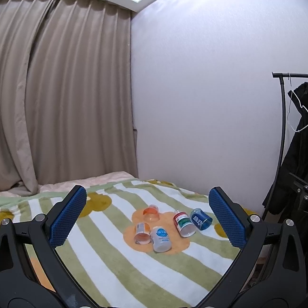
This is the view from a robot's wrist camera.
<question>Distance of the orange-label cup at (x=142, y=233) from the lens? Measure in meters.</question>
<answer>That's 0.451 m.</answer>
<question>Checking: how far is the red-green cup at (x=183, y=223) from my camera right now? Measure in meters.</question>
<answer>Roughly 0.474 m from the viewpoint.</answer>
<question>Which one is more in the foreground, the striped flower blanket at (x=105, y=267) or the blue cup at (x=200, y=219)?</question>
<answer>The striped flower blanket is the nearer one.</answer>
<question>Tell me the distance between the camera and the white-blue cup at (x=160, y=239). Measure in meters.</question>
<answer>Its depth is about 0.408 m.</answer>
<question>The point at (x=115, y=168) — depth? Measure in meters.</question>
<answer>About 1.278 m.</answer>
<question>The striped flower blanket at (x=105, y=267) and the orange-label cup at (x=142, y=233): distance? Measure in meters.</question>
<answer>Roughly 0.180 m.</answer>
